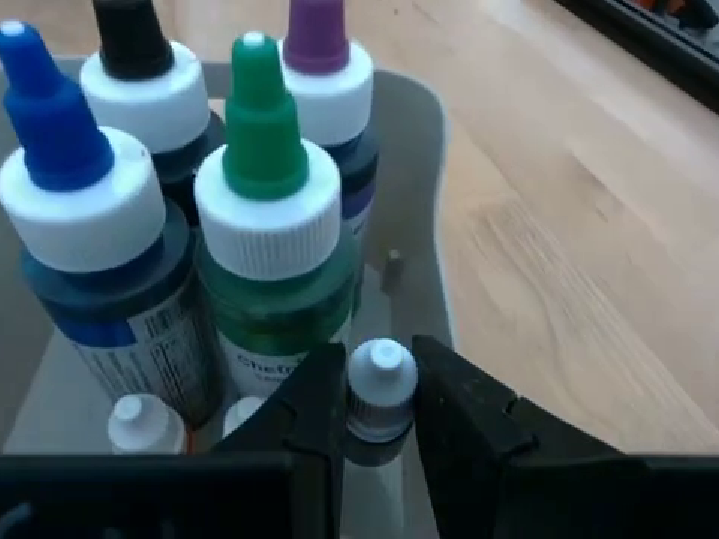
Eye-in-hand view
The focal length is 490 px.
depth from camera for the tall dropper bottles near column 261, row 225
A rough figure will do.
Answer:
8 cm
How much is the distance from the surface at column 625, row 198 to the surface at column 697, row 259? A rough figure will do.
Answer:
4 cm
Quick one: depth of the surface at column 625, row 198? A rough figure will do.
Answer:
25 cm
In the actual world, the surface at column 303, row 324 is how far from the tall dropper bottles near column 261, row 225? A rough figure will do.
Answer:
3 cm
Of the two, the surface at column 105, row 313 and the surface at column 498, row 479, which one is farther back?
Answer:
the surface at column 105, row 313
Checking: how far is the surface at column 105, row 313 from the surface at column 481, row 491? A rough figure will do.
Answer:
8 cm
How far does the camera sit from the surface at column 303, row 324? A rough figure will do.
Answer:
10 cm
